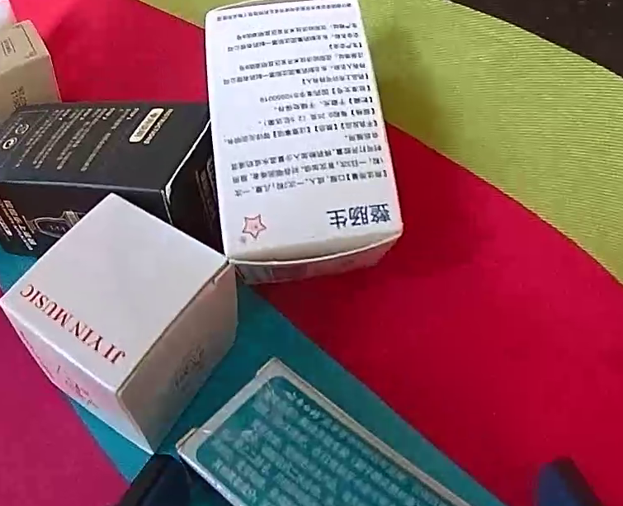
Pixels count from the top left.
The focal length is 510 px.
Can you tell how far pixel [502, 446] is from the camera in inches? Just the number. 4.8
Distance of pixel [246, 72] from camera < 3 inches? no
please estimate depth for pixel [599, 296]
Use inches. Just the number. 4.7
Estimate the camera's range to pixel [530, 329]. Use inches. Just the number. 5.1
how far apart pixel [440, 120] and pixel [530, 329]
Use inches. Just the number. 2.5
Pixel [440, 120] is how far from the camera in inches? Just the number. 5.4
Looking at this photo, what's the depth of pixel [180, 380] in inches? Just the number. 4.8
